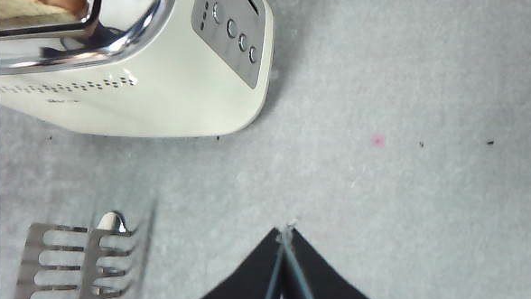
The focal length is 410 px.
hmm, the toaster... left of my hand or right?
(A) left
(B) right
A
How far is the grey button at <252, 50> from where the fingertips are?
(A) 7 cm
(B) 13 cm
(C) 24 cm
C
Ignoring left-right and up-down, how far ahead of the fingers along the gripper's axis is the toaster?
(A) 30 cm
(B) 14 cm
B
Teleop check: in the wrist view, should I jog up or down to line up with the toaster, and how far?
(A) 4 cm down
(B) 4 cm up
B
